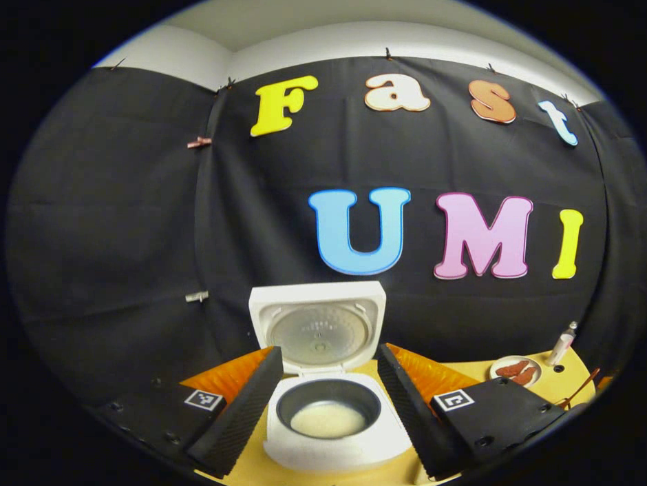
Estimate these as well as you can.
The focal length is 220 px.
**Question:** So how far away from us is the spot at 282,236 in this picture? In inches, please.
**Answer:** Close to 29.8 in.

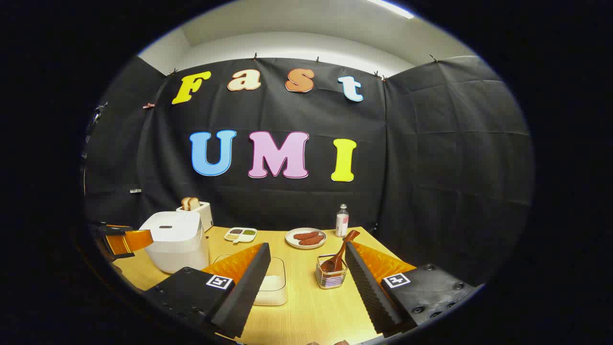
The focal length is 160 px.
**Question:** So how far away from us is the spot at 223,220 in this picture? In inches, please.
**Answer:** Close to 32.6 in.

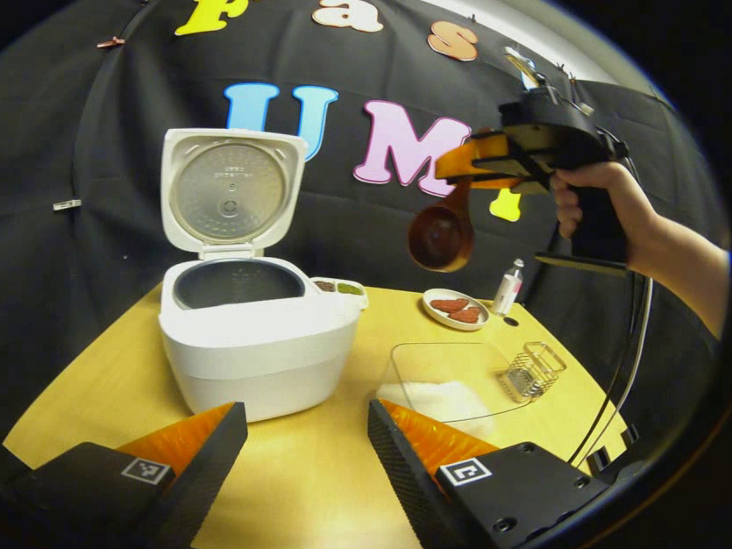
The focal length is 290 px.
**Question:** So how far away from us is the spot at 480,127 in this picture? In inches, please.
**Answer:** Close to 30.1 in.

